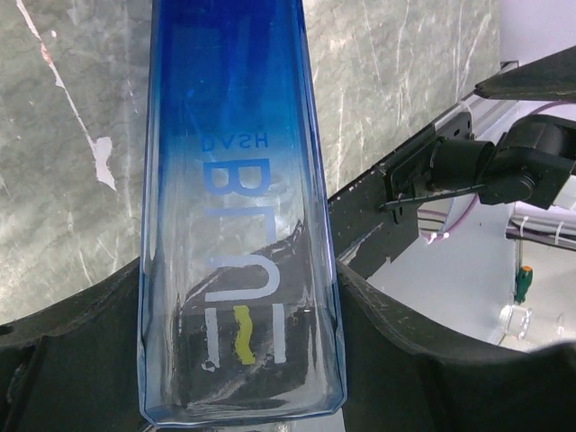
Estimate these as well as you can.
Can you estimate how far the surface at column 341, row 150 is from the bottle at column 238, row 180? No need to be exact. Say it as you would aloud. Twenty-seven centimetres.
Can you estimate how far the surface at column 247, row 248 is from the surface at column 449, row 36? No need to be exact. Say it as you would aloud. Forty-eight centimetres.
Can you estimate how far the surface at column 309, row 328 is from the surface at column 155, row 394? No need to be exact. Say it as you would aloud. Five centimetres.
Can you estimate how far the surface at column 22, row 45 is from the surface at column 441, row 330? No need to be exact. Say it as you would aloud. Twenty-three centimetres.
distance camera the bottle at column 238, row 180
No need to be exact. Say it as you would aloud. Thirteen centimetres.
Is the surface at column 449, row 36 at a shallower depth than the surface at column 155, row 394? (yes/no) No.
